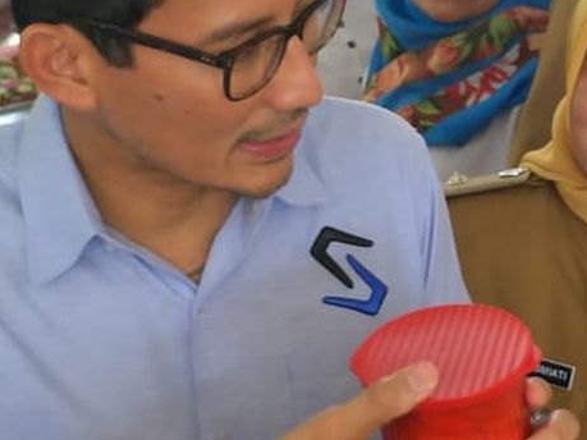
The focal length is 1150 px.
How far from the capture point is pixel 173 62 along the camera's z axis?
1257mm

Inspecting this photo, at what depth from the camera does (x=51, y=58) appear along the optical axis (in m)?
1.33

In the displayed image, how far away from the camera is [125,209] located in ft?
4.65

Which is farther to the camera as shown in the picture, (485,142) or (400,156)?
(485,142)

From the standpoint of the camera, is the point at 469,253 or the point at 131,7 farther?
the point at 469,253

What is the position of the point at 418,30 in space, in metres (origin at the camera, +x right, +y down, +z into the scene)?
(0.33, -0.50, 3.01)

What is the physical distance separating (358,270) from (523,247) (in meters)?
0.64

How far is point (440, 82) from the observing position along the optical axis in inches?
116

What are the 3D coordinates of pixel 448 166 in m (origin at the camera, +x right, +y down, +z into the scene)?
(0.39, -0.13, 2.88)

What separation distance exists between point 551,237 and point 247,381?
805 mm

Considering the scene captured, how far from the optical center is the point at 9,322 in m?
1.34

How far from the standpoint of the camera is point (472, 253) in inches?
80.0

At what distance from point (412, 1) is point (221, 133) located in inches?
72.5

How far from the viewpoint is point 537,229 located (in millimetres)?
2011

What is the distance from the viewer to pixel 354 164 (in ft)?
4.84

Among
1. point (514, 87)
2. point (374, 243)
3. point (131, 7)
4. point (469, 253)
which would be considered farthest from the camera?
point (514, 87)

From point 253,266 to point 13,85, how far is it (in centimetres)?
265

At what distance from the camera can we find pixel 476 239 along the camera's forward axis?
6.67 feet

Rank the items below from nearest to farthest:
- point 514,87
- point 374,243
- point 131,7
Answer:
1. point 131,7
2. point 374,243
3. point 514,87

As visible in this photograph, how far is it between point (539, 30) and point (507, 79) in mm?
168

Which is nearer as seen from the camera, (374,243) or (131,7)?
(131,7)

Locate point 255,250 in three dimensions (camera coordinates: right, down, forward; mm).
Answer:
(-46, 36, 1424)

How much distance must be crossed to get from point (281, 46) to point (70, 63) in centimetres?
25
